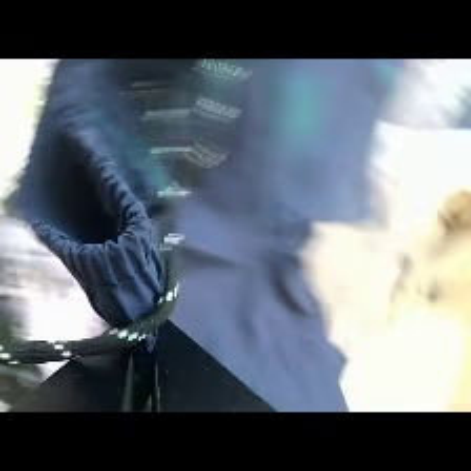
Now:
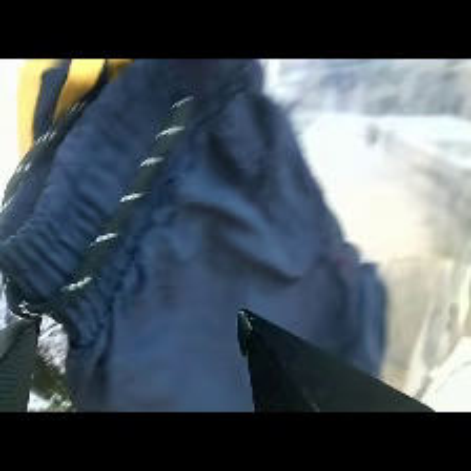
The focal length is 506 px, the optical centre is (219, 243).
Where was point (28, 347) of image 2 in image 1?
on the gripper
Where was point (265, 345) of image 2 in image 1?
on the gripper
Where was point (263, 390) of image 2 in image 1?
on the gripper
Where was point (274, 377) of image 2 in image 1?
on the gripper
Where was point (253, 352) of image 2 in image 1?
on the gripper
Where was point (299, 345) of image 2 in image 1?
on the gripper
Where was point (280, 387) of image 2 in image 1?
on the gripper
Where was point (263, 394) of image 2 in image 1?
on the gripper
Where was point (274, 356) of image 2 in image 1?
on the gripper
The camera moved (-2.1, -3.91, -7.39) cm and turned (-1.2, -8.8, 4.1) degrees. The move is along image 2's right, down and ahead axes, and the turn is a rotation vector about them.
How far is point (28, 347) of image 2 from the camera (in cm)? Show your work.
In image 1: it moves with the camera, so can't triangulate
Depth ≈ 14.4 cm
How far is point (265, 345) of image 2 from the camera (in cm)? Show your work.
In image 1: it moves with the camera, so can't triangulate
Depth ≈ 13.8 cm
